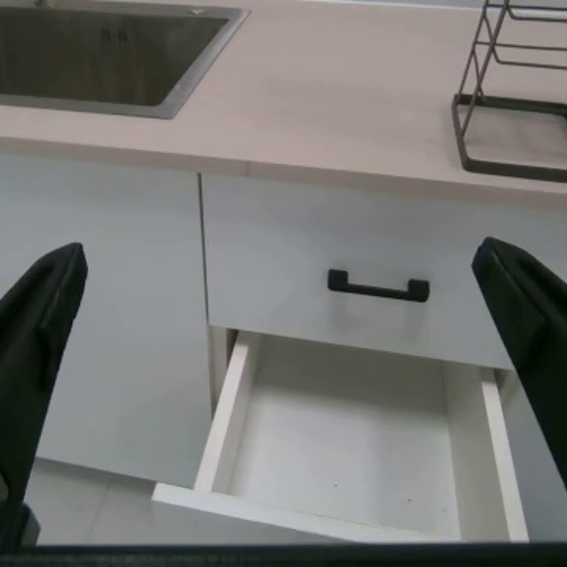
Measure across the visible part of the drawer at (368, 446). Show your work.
Physical size ≈ 33.1 cm
Edge pixels: (214, 424), (513, 467)
Apparent size = √((513 - 214)² + (467 - 424)²) = 302 px
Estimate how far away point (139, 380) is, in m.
0.732
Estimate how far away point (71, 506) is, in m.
0.981
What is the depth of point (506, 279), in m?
0.118
